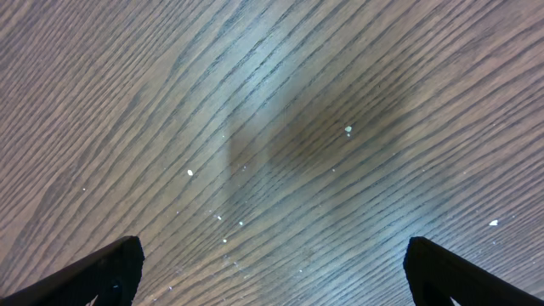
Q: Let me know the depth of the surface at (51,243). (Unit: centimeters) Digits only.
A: 23.2
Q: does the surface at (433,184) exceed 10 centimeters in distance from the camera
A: yes
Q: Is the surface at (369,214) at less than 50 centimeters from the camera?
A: yes
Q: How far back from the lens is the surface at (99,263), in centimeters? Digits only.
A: 7.3
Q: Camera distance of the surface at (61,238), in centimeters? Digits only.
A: 22.9
